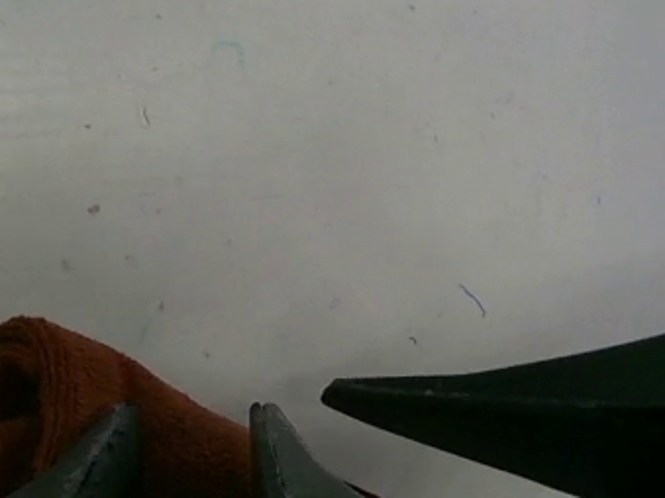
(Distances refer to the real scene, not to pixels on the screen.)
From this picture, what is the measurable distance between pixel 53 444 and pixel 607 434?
0.357ft

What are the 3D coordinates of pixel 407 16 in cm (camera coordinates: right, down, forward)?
(2.6, -8.4, 28.6)

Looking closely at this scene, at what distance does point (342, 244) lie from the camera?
253mm

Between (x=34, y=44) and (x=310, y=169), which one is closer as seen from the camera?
(x=34, y=44)

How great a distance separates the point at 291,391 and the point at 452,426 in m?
0.062

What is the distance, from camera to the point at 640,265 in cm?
46.2

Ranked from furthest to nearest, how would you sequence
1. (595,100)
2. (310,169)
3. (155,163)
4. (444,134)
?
1. (595,100)
2. (444,134)
3. (310,169)
4. (155,163)

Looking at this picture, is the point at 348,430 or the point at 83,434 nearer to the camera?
the point at 83,434

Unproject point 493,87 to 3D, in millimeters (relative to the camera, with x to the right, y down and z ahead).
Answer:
(66, -67, 333)

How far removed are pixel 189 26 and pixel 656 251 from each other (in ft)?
1.196

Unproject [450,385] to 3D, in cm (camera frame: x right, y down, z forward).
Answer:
(2.7, 3.2, 17.9)

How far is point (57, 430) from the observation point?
0.130 meters

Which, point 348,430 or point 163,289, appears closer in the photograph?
point 163,289

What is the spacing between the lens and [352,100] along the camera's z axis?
0.853 feet

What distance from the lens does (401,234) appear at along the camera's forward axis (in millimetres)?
280

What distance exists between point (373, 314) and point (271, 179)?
0.065 meters

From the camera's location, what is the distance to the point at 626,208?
44.7 centimetres

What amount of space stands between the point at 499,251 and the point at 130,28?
196 mm

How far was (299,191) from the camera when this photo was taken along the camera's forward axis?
239 millimetres

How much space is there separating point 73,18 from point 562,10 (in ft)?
0.904

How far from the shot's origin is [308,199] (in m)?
0.242

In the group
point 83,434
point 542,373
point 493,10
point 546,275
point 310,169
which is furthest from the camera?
point 546,275

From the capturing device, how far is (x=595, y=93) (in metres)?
0.415
